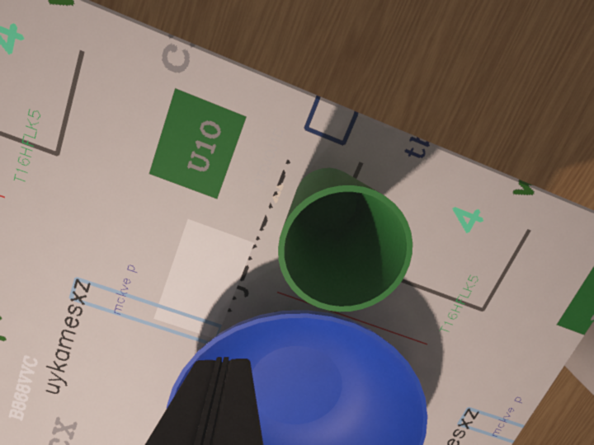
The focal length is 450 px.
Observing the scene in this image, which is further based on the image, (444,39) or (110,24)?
(444,39)

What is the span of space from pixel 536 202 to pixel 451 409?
0.598 ft

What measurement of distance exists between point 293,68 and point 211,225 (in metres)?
0.684

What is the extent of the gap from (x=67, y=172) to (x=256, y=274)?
0.148m

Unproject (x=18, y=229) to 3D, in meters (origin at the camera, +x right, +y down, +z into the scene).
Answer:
(-0.196, 0.005, 0.314)

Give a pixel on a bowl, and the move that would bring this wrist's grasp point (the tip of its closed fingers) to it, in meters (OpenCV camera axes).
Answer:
[323,381], offset (0.045, 0.077, 0.209)

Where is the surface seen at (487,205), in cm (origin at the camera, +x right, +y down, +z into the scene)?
(13.5, -1.2, 31.7)

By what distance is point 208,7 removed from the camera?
88.1 centimetres

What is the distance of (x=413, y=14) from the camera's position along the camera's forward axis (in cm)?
89.4

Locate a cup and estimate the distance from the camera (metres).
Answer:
[343,242], 0.293 metres

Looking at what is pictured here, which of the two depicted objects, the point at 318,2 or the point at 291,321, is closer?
the point at 291,321

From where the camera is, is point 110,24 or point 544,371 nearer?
point 110,24

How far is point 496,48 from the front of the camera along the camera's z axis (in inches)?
36.09

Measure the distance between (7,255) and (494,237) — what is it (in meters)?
0.352

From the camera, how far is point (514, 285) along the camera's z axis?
13.27 inches

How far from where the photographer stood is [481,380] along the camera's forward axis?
0.362m

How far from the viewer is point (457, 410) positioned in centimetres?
37.0

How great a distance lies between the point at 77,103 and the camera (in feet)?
0.950

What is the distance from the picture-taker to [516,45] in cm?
91.6
